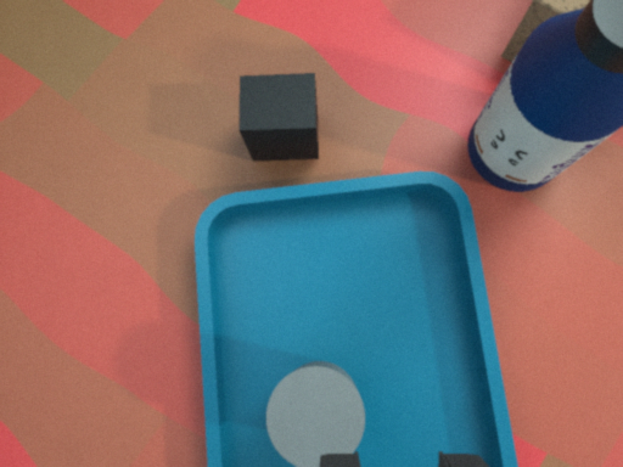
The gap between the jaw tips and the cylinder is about 113mm.
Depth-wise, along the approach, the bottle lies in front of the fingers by 111mm.
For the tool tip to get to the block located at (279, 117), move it 28mm left, 79mm up and 165mm forward.
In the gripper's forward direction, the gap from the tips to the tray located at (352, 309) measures 173mm.
